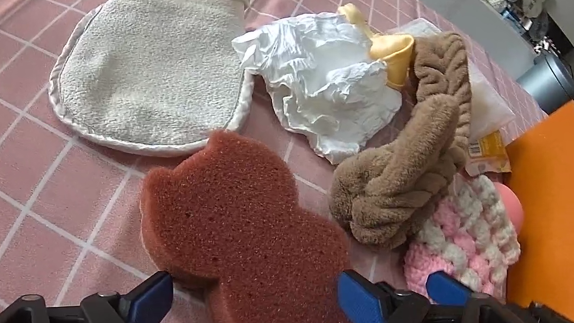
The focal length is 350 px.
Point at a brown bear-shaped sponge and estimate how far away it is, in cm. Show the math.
Location: (249, 246)
Edge pixels: (205, 299), (311, 211)
Size in the image = √((311 - 205)² + (299 - 211)²) = 138 px
Actual size ≈ 6.7 cm
Depth = focal length · actual size / size in the image = 350 · 6.7 / 138 = 17.0 cm
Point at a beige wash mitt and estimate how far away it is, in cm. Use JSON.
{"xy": [151, 77], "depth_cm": 19.8}
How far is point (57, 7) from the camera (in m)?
0.200
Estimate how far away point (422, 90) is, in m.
0.257
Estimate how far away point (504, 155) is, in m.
0.303
